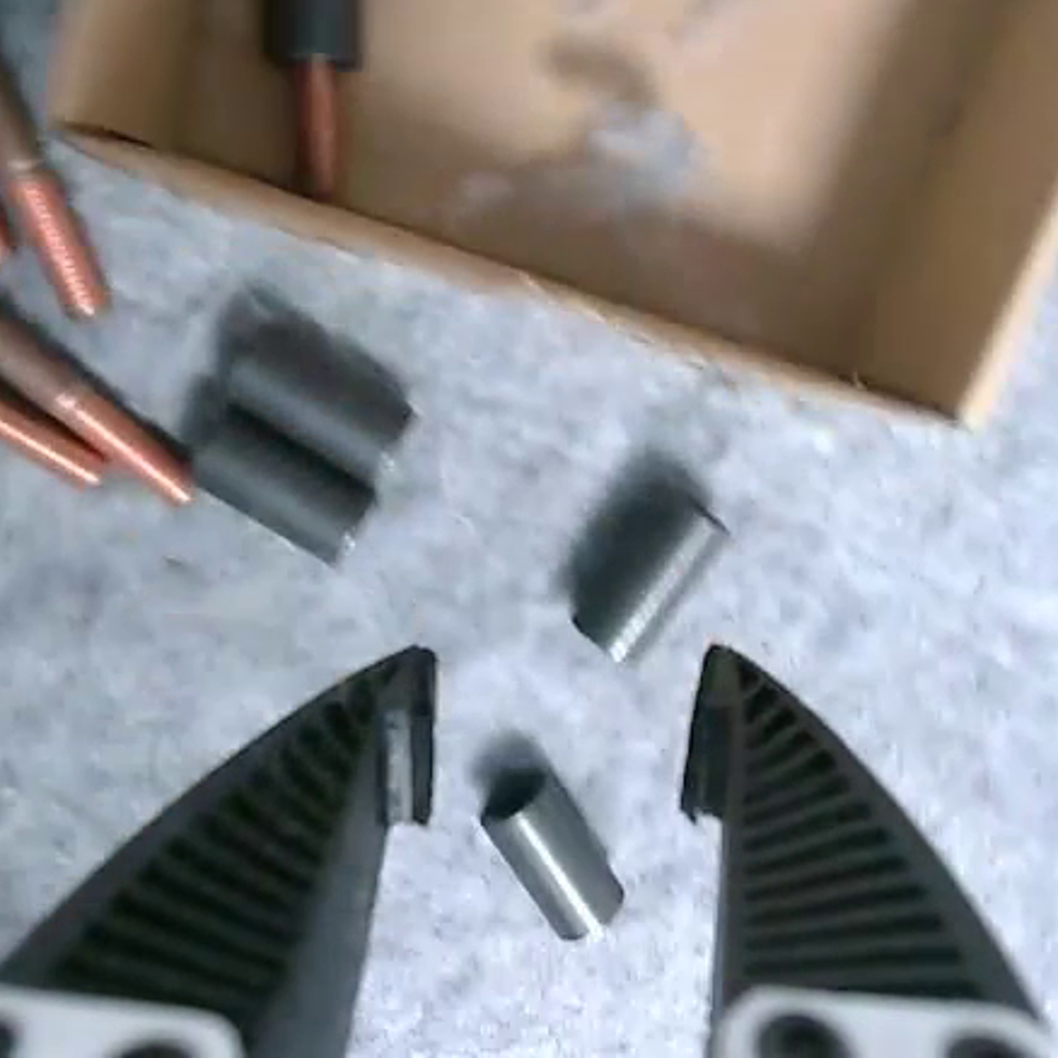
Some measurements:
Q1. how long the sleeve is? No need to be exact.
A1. 4 centimetres.

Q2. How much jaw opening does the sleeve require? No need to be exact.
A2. 2 centimetres wide.

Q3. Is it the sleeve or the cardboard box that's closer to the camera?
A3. The cardboard box is in front.

